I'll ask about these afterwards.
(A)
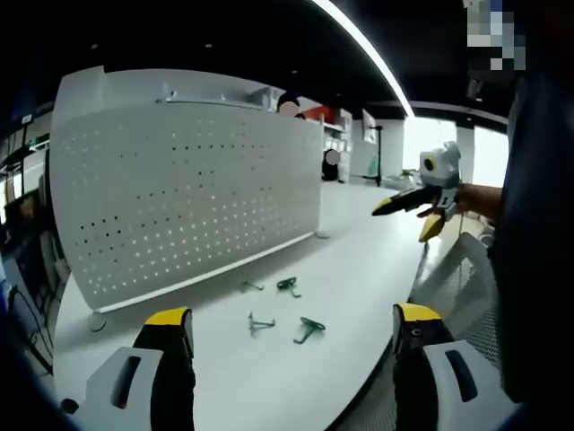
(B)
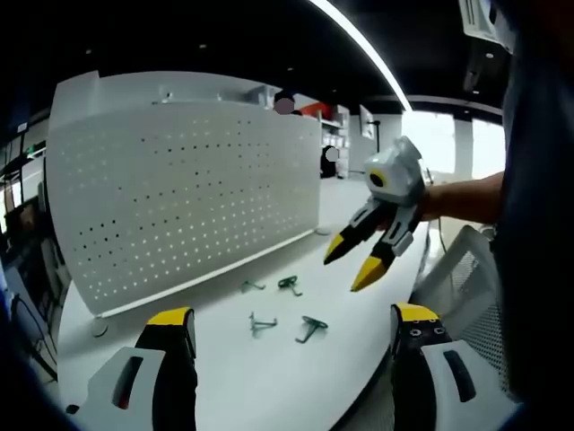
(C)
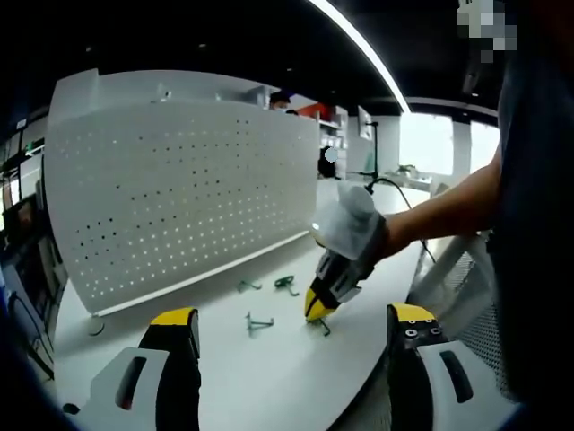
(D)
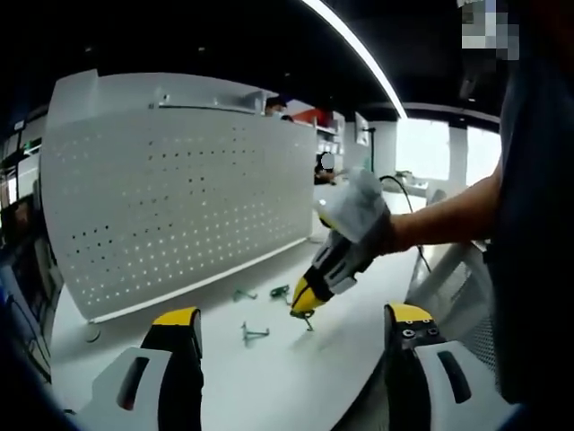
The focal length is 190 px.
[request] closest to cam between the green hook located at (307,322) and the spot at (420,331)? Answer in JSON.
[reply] {"answer": "spot at (420,331)"}
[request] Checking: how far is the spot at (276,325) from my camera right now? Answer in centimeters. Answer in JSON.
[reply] {"answer_cm": 28.7}
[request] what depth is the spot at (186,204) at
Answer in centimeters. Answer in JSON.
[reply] {"answer_cm": 32.8}
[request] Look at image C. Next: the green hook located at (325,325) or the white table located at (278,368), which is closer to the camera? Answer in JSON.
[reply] {"answer": "white table"}
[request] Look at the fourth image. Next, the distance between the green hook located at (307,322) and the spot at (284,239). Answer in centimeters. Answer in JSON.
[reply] {"answer_cm": 31.2}
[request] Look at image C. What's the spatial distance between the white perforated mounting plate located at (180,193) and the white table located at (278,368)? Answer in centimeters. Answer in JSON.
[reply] {"answer_cm": 33.3}
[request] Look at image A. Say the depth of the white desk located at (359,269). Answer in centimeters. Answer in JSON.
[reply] {"answer_cm": 43.7}
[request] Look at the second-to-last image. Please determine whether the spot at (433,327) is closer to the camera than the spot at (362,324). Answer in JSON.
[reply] {"answer": true}
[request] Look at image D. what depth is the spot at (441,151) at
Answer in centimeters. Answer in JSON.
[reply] {"answer_cm": 355.0}
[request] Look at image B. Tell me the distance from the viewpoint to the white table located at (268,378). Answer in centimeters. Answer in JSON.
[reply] {"answer_cm": 18.0}
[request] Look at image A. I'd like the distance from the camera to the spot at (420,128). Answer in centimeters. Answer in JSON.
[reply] {"answer_cm": 387.7}
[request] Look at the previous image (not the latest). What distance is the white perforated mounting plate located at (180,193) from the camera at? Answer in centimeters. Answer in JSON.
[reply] {"answer_cm": 31.3}
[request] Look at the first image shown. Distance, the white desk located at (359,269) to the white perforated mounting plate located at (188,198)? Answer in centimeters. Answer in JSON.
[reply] {"answer_cm": 41.3}
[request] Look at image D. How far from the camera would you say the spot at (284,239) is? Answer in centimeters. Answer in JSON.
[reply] {"answer_cm": 56.4}
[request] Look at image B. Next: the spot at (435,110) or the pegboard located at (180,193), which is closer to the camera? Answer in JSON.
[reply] {"answer": "pegboard located at (180,193)"}
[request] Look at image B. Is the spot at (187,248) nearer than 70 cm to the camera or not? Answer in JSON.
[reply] {"answer": true}
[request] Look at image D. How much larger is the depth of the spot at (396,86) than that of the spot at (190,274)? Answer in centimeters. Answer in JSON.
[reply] {"answer_cm": 255.1}
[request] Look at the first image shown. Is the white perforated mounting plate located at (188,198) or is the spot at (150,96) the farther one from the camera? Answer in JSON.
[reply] {"answer": "spot at (150,96)"}
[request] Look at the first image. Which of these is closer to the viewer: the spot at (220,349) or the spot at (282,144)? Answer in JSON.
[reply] {"answer": "spot at (220,349)"}
